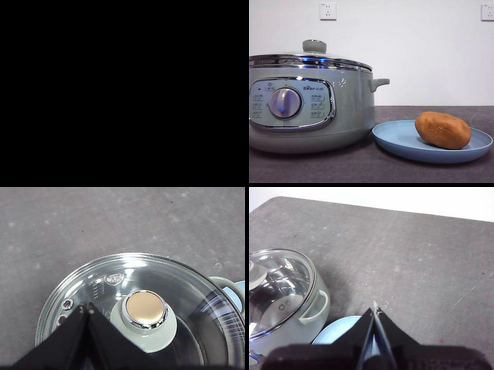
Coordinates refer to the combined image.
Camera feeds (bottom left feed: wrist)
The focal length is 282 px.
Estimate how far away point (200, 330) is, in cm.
38.8
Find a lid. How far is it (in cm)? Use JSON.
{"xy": [194, 311], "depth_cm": 39.3}
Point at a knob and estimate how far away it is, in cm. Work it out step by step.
Pixel: (145, 312)
Edges: (123, 298), (170, 342)
Apparent size = sqrt((170 - 123)**2 + (342 - 298)**2) = 64 px
True size ~ 6.6 cm
Distance from the camera = focal length * true size / apparent size = 282 * 6.6 / 64 = 29.1 cm
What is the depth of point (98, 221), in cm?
64.0
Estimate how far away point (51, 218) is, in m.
0.66
